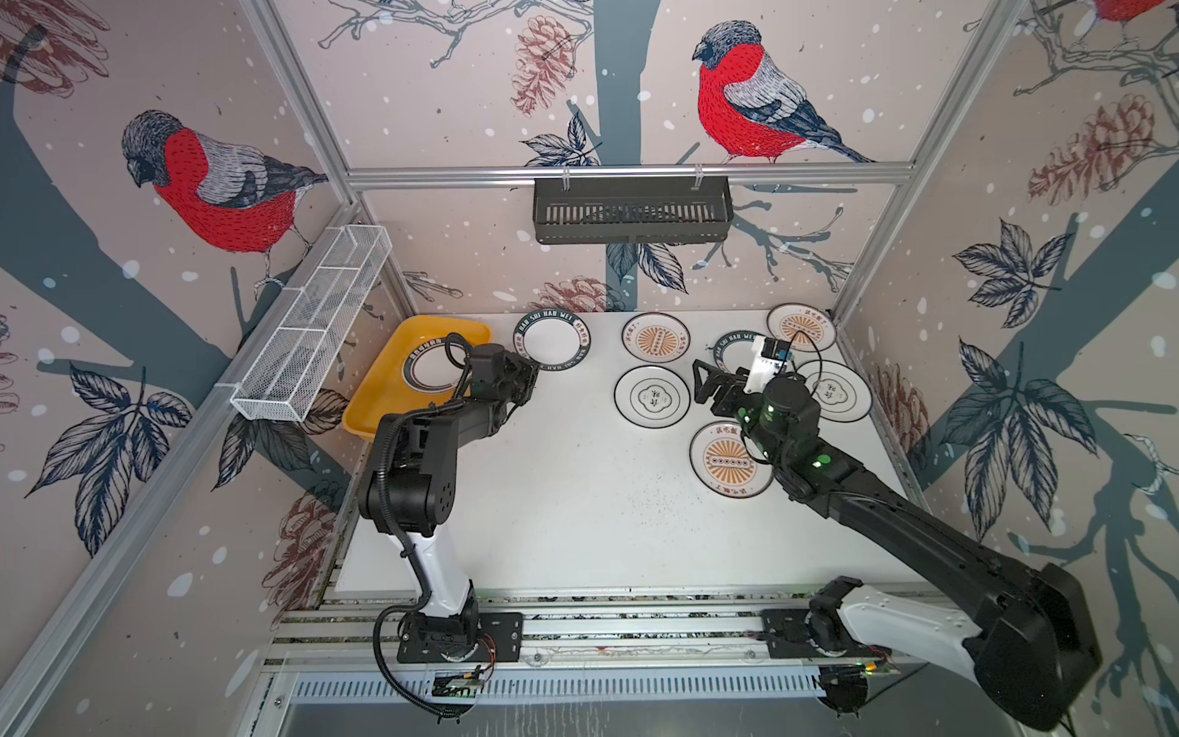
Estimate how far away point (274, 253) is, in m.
0.775
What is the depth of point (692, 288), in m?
1.210
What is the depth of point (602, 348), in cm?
116.1
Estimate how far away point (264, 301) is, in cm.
75.2
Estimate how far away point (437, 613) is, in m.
0.631
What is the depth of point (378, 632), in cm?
69.2
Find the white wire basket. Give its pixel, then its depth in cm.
(292, 360), 73.5 cm
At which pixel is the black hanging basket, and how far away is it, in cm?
(596, 214), 107.2 cm
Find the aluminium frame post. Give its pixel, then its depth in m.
(371, 215), 1.012 m
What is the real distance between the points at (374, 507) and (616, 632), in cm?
48.3
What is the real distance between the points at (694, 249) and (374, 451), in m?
0.867
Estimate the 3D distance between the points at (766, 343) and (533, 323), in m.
0.567
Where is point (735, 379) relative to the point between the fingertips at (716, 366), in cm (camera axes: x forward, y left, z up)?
-10.4, -0.3, -1.7
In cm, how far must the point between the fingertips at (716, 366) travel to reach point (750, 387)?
10.7
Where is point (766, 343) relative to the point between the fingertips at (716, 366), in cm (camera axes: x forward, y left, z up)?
-10.9, -4.7, 3.8
